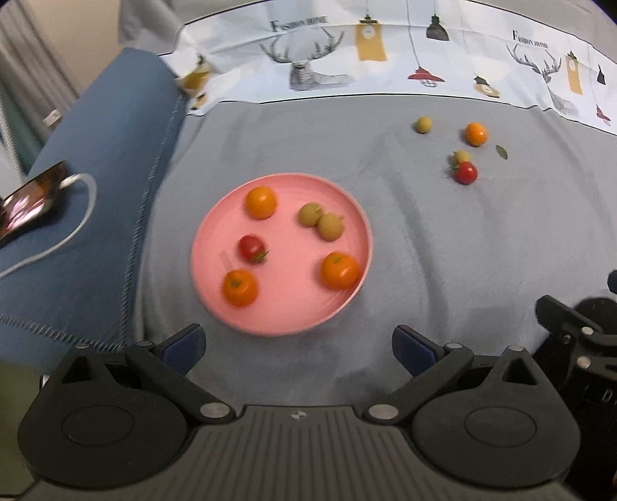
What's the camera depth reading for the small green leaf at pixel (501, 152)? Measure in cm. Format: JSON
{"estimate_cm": 35.9}
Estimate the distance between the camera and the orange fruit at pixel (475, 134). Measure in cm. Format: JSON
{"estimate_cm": 35.7}
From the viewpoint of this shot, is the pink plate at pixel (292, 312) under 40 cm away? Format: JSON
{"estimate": true}
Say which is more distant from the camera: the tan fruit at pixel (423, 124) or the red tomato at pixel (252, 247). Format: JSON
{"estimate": "tan fruit"}
